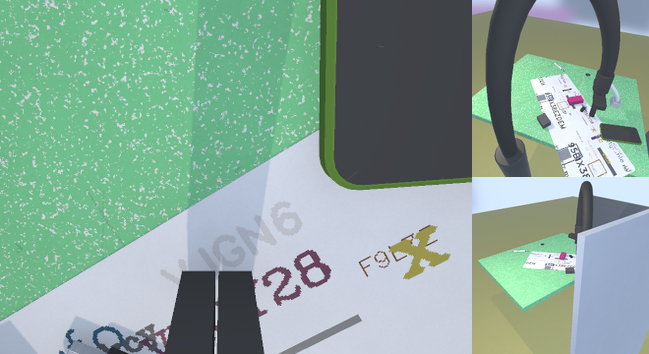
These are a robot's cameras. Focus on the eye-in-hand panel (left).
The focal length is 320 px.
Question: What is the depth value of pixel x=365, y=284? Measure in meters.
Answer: 0.107 meters

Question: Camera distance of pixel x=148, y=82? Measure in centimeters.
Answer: 8.6 centimeters

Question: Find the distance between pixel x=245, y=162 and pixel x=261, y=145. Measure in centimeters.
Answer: 0.7 centimeters

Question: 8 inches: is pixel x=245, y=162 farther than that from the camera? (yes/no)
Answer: no

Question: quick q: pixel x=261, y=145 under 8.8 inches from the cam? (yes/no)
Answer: yes

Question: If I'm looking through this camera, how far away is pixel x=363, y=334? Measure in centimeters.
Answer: 11.2 centimeters

